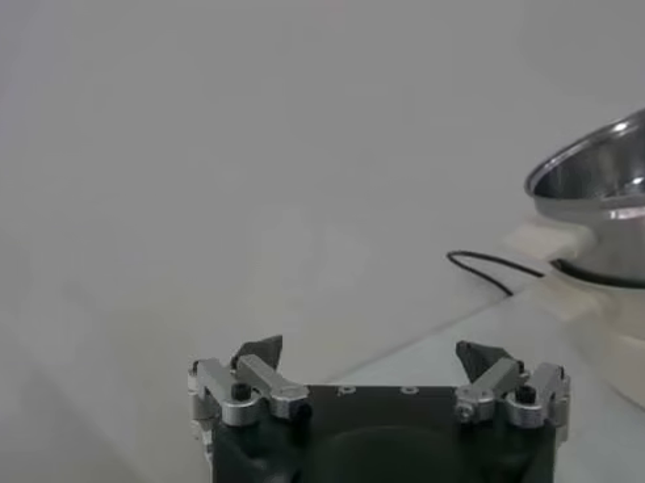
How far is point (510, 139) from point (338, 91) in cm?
26.2

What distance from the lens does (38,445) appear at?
0.606 metres

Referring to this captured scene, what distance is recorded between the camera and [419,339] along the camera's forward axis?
0.671m

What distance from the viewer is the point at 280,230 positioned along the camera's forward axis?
1.997ft

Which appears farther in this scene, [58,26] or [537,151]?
[537,151]

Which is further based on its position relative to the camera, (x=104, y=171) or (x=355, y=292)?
(x=355, y=292)

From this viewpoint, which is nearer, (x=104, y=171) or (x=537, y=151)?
(x=104, y=171)

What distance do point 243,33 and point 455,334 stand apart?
51.9cm

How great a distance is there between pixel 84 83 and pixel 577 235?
1.857ft

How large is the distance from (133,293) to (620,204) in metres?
0.561

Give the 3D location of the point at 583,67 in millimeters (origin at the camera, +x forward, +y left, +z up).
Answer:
(610, -381, 253)

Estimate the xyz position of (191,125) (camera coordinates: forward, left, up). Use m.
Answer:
(0.569, 0.168, 0.149)

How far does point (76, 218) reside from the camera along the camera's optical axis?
0.566 meters

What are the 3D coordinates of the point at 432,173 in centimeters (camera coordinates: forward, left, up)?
(62.2, -16.0, 9.7)

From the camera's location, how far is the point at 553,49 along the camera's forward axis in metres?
0.603

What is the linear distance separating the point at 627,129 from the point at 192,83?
1.695 feet

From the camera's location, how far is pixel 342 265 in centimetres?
63.2

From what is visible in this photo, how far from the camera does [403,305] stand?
2.155 ft

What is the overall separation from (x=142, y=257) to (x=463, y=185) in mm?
461

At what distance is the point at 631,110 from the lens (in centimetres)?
62.5

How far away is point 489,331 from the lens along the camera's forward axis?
62.4 cm
